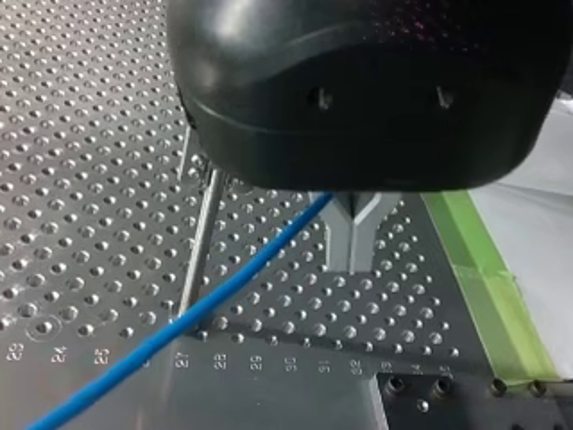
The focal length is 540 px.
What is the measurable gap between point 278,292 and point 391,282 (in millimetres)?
85

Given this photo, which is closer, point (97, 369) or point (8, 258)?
point (97, 369)

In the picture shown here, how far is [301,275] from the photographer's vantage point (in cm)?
35.5

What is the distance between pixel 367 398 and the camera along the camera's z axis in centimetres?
30.1

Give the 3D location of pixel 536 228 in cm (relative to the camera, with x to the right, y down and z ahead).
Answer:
(22.0, 1.2, 47.2)

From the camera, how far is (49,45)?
47.0 cm

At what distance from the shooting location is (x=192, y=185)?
0.386 m

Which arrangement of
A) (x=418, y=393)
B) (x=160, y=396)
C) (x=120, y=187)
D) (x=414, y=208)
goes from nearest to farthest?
(x=160, y=396) < (x=418, y=393) < (x=120, y=187) < (x=414, y=208)

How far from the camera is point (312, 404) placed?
11.39 inches

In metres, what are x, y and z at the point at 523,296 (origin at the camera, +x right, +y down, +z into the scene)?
(0.178, 0.061, 0.401)

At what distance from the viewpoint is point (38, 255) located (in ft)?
1.040

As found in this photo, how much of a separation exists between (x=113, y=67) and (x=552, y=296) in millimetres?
402

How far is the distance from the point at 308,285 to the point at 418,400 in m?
0.097

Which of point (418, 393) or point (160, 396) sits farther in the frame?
point (418, 393)

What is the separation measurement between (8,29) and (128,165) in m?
0.191

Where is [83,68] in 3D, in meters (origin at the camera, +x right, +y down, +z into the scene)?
(-0.166, -0.119, 0.458)

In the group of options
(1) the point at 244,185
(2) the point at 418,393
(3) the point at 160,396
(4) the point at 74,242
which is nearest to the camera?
(3) the point at 160,396

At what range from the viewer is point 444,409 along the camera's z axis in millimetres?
305

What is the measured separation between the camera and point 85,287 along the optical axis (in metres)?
0.306

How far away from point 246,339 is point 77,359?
88 millimetres

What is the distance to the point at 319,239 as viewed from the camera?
0.384 m

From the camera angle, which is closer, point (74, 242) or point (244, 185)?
point (74, 242)

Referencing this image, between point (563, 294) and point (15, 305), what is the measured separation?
0.378 metres
